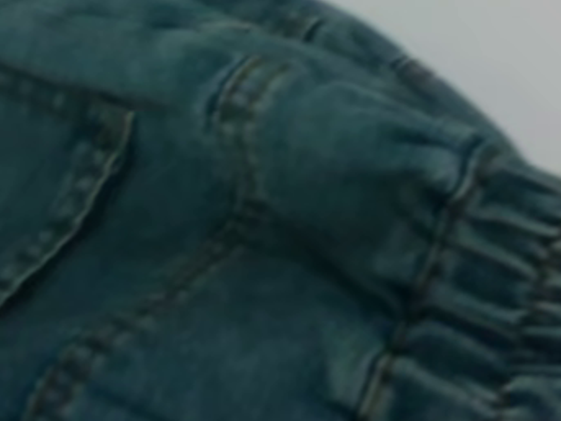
* **true distance the surface at (524, 33) to the surface at (470, 89):** 1 in.
* **the surface at (524, 33) distance from lens:** 12 in.
* **the surface at (498, 87) distance from viewpoint:** 12 in.
* **the surface at (558, 153) distance from viewpoint:** 11 in.
* **the surface at (540, 49) observed depth:** 12 in.
* **distance camera to the surface at (470, 89):** 12 in.
